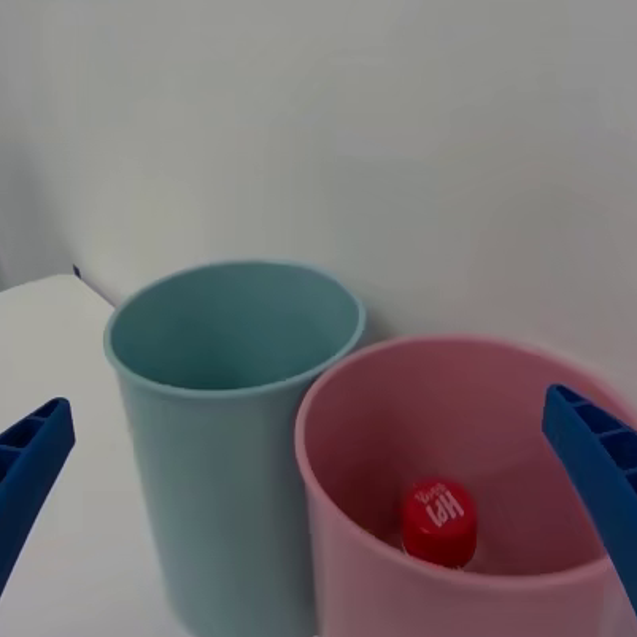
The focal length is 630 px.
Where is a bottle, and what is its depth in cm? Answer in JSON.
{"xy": [440, 523], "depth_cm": 35.2}
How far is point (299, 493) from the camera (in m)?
0.367
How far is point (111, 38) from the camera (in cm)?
64.8
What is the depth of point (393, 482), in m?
0.402
